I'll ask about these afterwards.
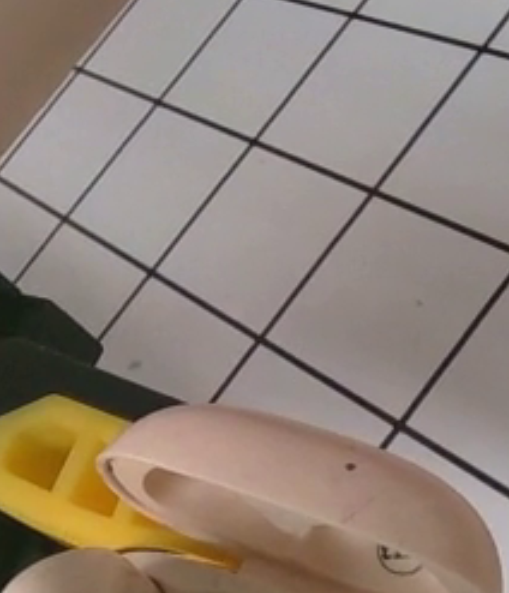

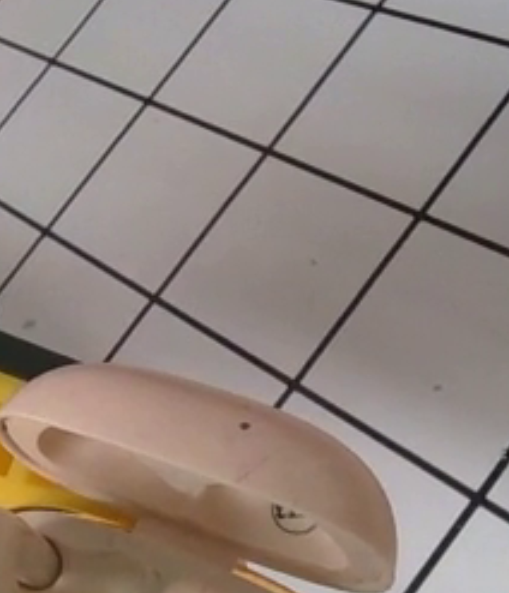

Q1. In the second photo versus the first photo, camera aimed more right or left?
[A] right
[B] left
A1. A

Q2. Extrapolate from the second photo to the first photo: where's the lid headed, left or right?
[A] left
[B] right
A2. B

